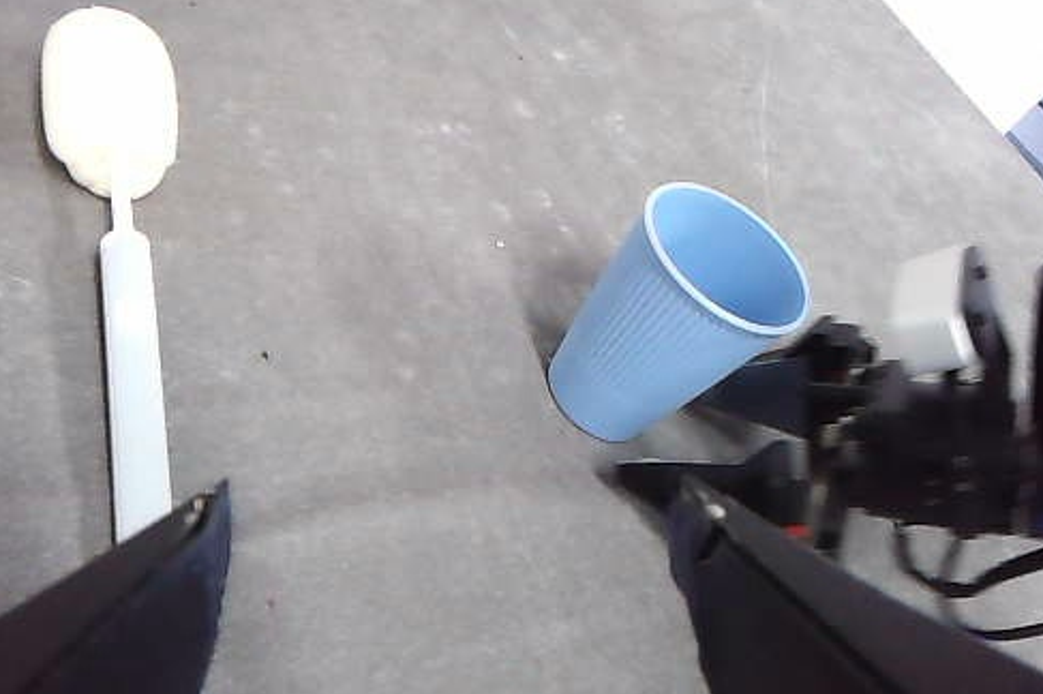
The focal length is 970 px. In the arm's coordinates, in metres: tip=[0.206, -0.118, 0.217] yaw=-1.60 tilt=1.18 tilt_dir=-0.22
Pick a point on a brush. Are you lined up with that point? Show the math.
Brush: pixel (127, 360)
Where the gripper would land if lowered vertically: below the picture
Error right in the picture ≈ -0.045 m
Error up in the picture ≈ 0.165 m
Picture right, in the arm's axes = (cos(yaw), sin(yaw)) = (cos(-1.60), sin(-1.60)) = (-0.029, -1.000)
Picture up, in the arm's axes = (-sin(yaw), cos(yaw)) = (1.000, -0.029)
Move = error right × picture right + error up × picture up = -0.045 × (-0.029, -1.000) + 0.165 × (1.000, -0.029) = (0.166, 0.040) m
Target = tip + move = (0.206, -0.118) + (0.166, 0.040) = (0.372, -0.078) m
Distance to move = √(0.166² + 0.040²) = 0.171 m
Lined up (within 0.02 m)? 0.171 ≥ 0.02, so no
